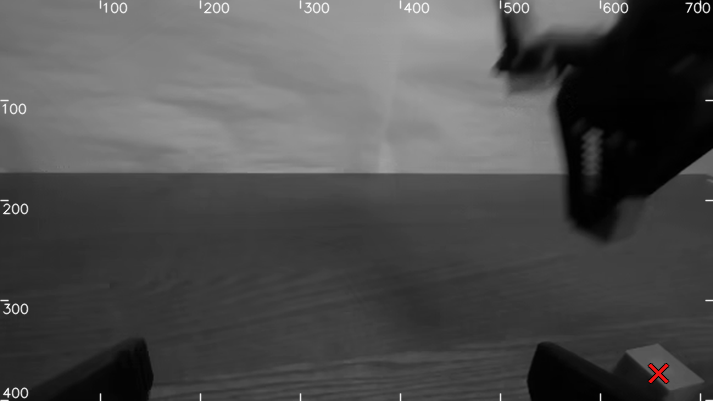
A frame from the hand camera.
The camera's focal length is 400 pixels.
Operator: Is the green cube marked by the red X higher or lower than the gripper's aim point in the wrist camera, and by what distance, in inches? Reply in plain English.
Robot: Viewed through the wrist-mounted camera, the green cube marked by the red X is displaced vertically from the gripper's boresight by 4.0 in down.
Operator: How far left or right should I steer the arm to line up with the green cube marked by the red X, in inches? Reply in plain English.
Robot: Lining my fingers up with the green cube marked by the red X takes a sideways move of 7.0 in right.
